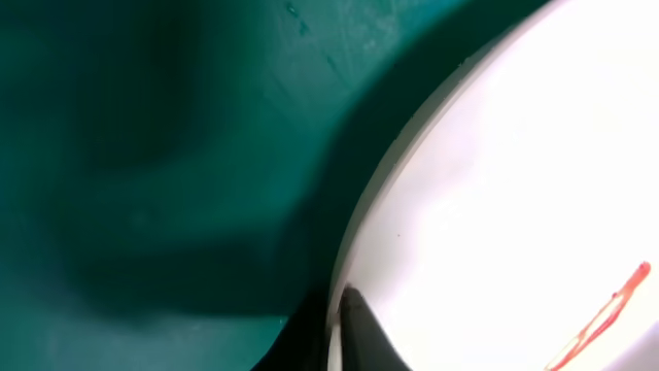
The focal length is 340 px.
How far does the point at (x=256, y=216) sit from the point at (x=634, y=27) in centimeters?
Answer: 11.2
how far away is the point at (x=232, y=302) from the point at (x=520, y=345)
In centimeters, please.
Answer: 11.6
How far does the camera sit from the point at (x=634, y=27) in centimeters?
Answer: 9.0
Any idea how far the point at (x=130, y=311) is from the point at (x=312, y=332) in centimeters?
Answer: 4.3
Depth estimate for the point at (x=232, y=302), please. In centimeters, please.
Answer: 8.6
